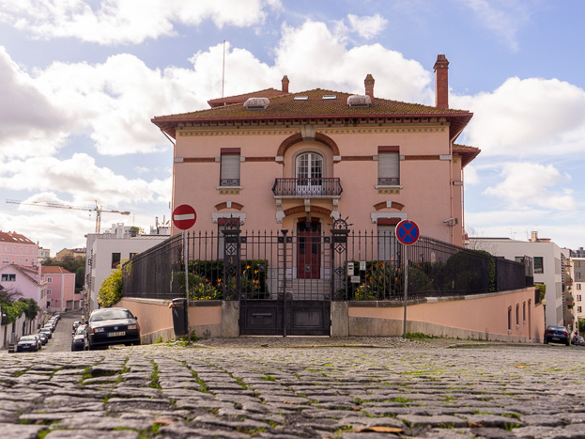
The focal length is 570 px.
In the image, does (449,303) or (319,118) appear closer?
(449,303)

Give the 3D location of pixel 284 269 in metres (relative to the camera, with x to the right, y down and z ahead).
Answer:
(-0.17, 1.13, 12.85)

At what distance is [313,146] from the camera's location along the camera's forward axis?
1056 inches

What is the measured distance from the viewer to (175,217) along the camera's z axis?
12.6m

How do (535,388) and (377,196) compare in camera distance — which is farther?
(377,196)

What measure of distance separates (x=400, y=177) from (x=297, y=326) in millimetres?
14509

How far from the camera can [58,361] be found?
6.86m

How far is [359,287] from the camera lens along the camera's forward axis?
47.1 feet

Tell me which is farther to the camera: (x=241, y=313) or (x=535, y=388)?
(x=241, y=313)

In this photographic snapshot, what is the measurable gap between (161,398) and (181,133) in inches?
929

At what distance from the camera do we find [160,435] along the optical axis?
130 inches

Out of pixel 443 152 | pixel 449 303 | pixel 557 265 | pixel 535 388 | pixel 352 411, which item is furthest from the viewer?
pixel 557 265

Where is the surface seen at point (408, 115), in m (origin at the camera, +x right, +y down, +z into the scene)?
(5.21, -4.67, 25.36)

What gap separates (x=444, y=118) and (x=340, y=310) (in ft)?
50.3

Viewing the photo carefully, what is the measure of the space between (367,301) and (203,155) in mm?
15641

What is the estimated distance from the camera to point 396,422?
3.94 metres

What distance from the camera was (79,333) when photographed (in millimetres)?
21881

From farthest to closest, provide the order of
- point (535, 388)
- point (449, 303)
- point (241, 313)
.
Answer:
1. point (449, 303)
2. point (241, 313)
3. point (535, 388)

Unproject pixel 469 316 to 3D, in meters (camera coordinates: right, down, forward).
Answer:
(5.57, 3.05, 17.88)

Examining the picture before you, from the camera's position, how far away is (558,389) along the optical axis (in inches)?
234

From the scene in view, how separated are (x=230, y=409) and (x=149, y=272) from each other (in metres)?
14.0

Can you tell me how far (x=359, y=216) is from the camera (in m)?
26.2

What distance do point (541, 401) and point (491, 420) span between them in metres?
1.26
